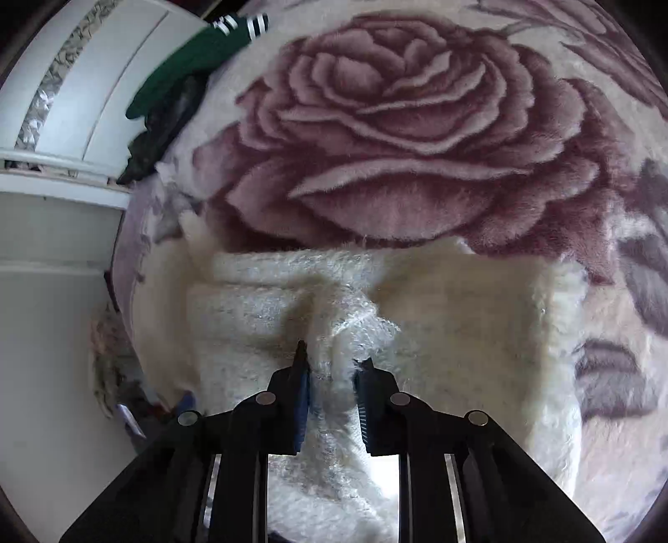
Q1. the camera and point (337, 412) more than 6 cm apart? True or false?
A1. True

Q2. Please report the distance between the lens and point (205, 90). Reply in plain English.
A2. 37.6 cm, roughly.

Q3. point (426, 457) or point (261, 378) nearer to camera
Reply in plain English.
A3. Point (426, 457) is the nearer one.

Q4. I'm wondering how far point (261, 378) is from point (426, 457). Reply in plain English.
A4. I'd say 11.9 cm.

